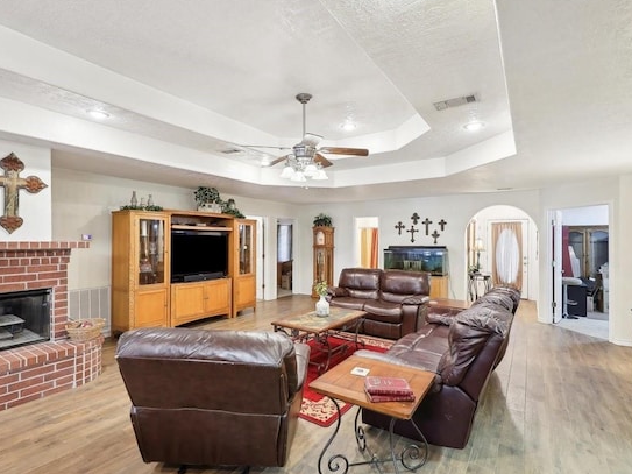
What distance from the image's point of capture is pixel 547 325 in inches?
232

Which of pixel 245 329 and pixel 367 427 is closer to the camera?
pixel 367 427

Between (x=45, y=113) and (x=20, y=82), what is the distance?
60 cm

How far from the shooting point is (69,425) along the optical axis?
8.73 ft

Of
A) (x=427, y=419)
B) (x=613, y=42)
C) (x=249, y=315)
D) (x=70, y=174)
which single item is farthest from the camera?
(x=249, y=315)

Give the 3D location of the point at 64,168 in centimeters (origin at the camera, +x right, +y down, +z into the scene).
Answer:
(-333, -91, 453)

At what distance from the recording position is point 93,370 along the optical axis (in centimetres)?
353

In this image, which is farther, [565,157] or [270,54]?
[565,157]

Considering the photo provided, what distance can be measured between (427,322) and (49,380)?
418 cm

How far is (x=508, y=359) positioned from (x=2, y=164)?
18.8 feet

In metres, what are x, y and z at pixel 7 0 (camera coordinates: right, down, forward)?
(-1.81, -1.39, 2.01)

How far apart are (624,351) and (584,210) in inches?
167

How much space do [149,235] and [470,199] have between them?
19.7 ft

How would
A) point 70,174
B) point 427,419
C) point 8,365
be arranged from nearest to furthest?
point 427,419
point 8,365
point 70,174

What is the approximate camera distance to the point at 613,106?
7.73 ft

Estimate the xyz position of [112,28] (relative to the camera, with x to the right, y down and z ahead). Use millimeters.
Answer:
(-1333, -1362, 2253)

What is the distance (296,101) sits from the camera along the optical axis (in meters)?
3.46

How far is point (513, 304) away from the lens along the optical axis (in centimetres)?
339

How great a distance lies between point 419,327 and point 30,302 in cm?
468

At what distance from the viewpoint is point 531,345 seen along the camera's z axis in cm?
482

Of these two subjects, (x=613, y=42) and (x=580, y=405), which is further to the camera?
(x=580, y=405)

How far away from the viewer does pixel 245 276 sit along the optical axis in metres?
6.59

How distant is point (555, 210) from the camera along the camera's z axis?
5939 mm
